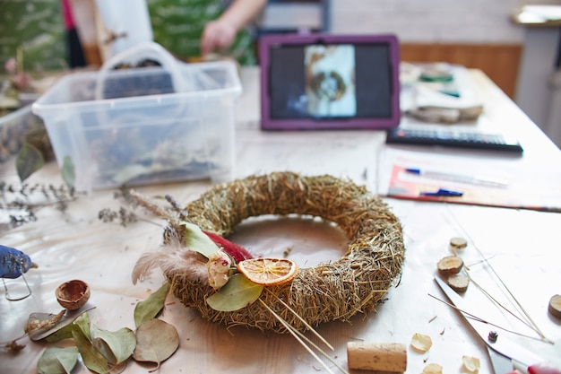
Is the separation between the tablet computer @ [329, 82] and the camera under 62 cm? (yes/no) No.
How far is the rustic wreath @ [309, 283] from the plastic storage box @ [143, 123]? 37.3 cm.
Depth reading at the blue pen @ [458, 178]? 88.2 cm.
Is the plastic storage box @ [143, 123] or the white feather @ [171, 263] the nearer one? The white feather.
